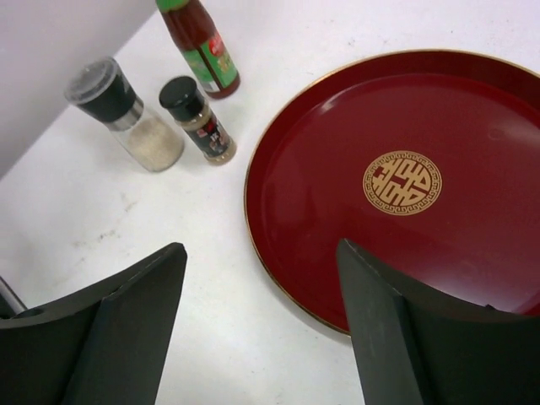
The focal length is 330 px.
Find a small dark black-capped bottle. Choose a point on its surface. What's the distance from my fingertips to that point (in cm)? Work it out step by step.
Where the fingertips would meet: at (260, 248), depth ≈ 14.9 cm
Small dark black-capped bottle: at (180, 97), depth ≈ 31.6 cm
Forward = object depth - fingertip depth = 31.6 - 14.9 = 16.7 cm
Right of the fingertips ≈ -8.1 cm
Down from the fingertips ≈ -12.2 cm
Straight-line distance = sqrt(forward^2 + right^2 + down^2) = sqrt(16.7^2 + (-8.1)^2 + (-12.2)^2) = 22.2 cm
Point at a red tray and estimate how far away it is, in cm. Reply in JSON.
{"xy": [406, 155], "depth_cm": 32.5}
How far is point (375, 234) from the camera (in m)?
0.299
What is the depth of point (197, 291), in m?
0.334
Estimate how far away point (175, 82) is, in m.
0.328
